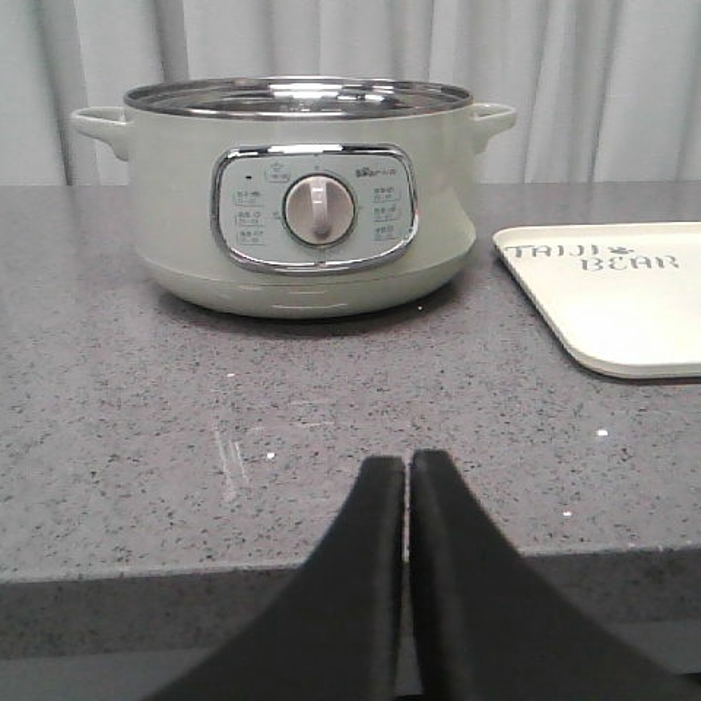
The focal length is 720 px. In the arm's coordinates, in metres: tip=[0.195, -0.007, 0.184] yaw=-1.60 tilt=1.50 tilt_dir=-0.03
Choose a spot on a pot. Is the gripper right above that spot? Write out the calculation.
Pot: at (295, 197)
Spot straight below the gripper: below the image
Offset right in the image ~ -0.054 m
Offset up in the image ~ 0.298 m
Image right, in the arm's axes = (cos(yaw), sin(yaw)) = (cos(-1.60), sin(-1.60)) = (-0.029, -1.000)
Image up, in the arm's axes = (-sin(yaw), cos(yaw)) = (1.000, -0.029)
Move = offset right * image right + offset up * image up = -0.054 * (-0.029, -1.000) + 0.298 * (1.000, -0.029) = (0.300, 0.045) m
Target = tip + move = (0.195, -0.007) + (0.300, 0.045) = (0.495, 0.038) m
Length of the move = sqrt(0.300**2 + 0.045**2) = 0.303 m
Lined up (within 0.02 m)? 0.303 >= 0.02, so no
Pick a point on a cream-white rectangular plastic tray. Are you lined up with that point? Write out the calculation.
Cream-white rectangular plastic tray: at (669, 298)
Spot straight below the gripper: below the image
Offset right in the image ~ 0.195 m
Offset up in the image ~ 0.364 m
Image right, in the arm's axes = (cos(yaw), sin(yaw)) = (cos(-1.60), sin(-1.60)) = (-0.029, -1.000)
Image up, in the arm's axes = (-sin(yaw), cos(yaw)) = (1.000, -0.029)
Move = offset right * image right + offset up * image up = 0.195 * (-0.029, -1.000) + 0.364 * (1.000, -0.029) = (0.358, -0.206) m
Target = tip + move = (0.195, -0.007) + (0.358, -0.206) = (0.553, -0.213) m
Length of the move = sqrt(0.358**2 + (-0.206)**2) = 0.413 m
Lined up (within 0.02 m)? 0.413 >= 0.02, so no
